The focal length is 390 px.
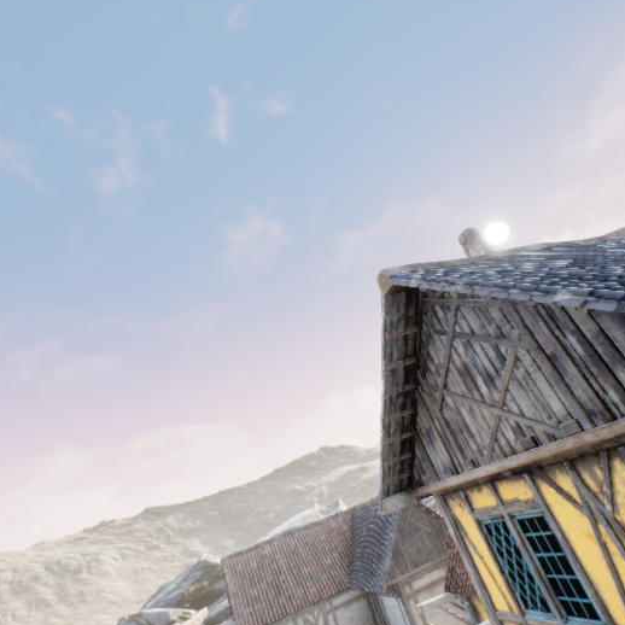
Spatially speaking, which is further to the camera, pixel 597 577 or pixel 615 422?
pixel 597 577

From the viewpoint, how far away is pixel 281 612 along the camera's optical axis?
692 inches

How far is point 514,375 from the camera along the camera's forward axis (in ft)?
15.6

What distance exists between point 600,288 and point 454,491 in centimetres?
466

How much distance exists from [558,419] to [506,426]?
79 cm

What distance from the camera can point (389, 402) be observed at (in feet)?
21.6

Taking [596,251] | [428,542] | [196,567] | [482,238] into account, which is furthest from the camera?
[196,567]

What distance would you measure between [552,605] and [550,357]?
11.5ft

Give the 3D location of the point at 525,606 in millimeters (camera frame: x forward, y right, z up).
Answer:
(5609, 3052, -4231)

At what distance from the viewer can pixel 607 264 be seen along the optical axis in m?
4.42

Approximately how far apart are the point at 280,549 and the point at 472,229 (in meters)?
18.9

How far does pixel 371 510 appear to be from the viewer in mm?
19801

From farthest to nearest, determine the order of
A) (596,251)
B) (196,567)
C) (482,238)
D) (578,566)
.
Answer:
1. (196,567)
2. (482,238)
3. (596,251)
4. (578,566)

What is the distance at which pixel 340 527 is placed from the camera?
71.9 feet

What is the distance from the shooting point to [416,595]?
15.5 meters

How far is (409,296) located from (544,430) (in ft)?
8.35

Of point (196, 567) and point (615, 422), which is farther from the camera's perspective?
point (196, 567)

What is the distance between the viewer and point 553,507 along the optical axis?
192 inches

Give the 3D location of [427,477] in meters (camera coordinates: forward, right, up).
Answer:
(6.80, 2.01, -2.89)

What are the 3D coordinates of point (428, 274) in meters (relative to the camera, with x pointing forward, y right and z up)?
(5.24, 1.56, 0.51)

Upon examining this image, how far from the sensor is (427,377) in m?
6.38

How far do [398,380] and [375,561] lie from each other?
13979 mm

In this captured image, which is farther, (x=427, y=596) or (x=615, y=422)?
(x=427, y=596)
